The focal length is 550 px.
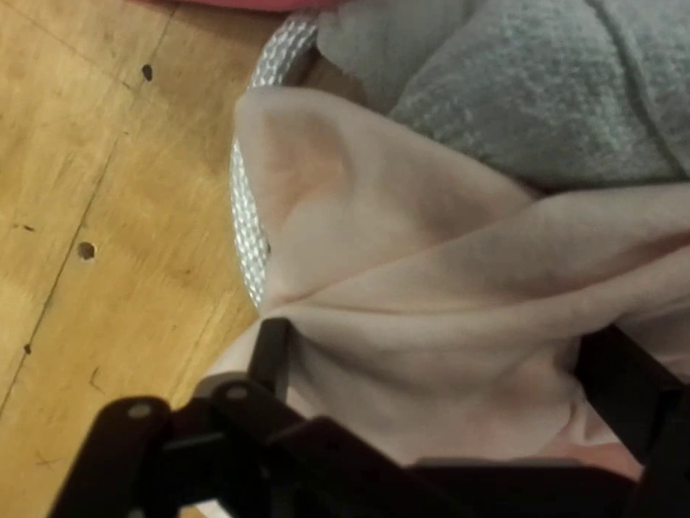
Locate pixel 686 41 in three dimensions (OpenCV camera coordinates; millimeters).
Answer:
(77, -49, 125)

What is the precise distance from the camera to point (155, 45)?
23.0 centimetres

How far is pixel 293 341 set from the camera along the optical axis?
0.16m

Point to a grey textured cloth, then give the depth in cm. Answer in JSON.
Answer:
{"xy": [569, 90], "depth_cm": 13.2}

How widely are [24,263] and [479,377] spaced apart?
235 mm

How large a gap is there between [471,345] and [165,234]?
0.16 m

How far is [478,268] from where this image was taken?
14.6cm

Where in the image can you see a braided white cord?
(244, 217)

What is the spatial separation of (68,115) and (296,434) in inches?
8.51

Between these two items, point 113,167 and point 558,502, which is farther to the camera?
point 113,167

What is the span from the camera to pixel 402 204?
0.15 meters

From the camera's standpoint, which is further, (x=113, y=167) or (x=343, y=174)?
(x=113, y=167)

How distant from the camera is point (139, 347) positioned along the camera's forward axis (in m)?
0.27

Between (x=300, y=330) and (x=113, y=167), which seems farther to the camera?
(x=113, y=167)

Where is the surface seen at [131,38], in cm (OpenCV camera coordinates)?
(-9.1, -9.4, 23.2)

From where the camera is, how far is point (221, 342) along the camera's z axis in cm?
25.5

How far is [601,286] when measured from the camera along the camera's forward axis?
0.14m

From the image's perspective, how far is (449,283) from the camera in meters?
0.15

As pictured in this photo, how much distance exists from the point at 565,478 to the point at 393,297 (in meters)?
0.07
